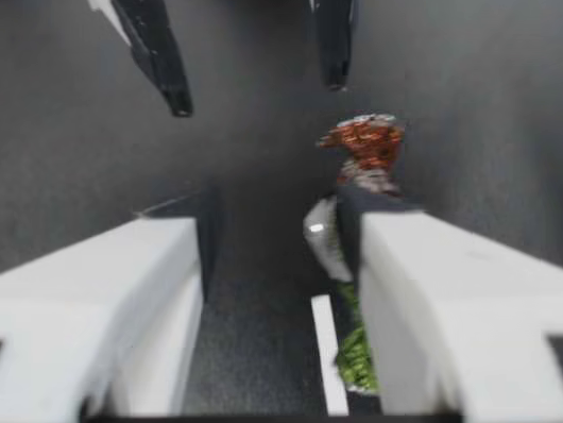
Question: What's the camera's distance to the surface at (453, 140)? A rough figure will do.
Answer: 16 inches

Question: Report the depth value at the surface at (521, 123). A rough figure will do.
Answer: 15 inches

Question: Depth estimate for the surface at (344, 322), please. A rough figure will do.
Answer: 14 inches

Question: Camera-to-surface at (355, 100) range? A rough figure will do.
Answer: 17 inches

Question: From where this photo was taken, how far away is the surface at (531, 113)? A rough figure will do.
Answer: 16 inches

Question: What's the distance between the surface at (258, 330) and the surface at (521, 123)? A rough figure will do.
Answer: 8 inches

